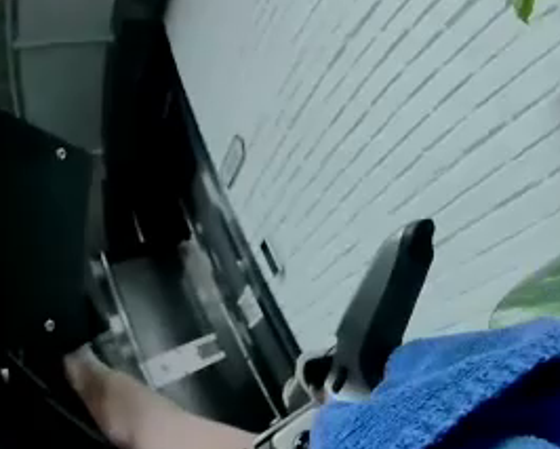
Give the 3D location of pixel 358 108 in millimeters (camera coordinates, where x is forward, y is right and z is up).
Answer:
(879, 205, 330)

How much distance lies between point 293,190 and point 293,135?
0.194 metres

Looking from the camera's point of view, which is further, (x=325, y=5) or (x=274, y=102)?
(x=274, y=102)

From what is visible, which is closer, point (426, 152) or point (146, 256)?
point (426, 152)

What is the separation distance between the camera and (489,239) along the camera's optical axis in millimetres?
601

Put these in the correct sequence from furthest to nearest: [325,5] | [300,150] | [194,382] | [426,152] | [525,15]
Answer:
[194,382], [300,150], [325,5], [426,152], [525,15]

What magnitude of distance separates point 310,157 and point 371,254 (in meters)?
0.394

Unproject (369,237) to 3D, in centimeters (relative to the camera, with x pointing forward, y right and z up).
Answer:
(92.2, 26.0, -3.3)

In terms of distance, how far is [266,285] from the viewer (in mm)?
1541

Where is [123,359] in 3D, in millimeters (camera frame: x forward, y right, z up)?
(2977, -1590, -1215)

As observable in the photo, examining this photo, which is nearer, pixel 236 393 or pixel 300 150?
pixel 300 150

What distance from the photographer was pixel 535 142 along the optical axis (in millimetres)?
493

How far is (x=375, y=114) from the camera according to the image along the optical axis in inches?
32.81

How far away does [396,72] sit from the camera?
75.5 cm

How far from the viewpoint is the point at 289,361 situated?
55.94 inches

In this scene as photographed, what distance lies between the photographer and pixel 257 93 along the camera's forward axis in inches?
51.54

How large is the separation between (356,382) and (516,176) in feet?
1.979

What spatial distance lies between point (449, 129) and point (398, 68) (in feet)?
0.711

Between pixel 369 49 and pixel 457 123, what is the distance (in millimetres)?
342

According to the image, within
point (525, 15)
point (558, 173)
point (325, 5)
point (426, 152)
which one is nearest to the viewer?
point (525, 15)

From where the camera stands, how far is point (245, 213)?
61.92 inches

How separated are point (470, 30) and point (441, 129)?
0.231m

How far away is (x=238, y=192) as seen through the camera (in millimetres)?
1589
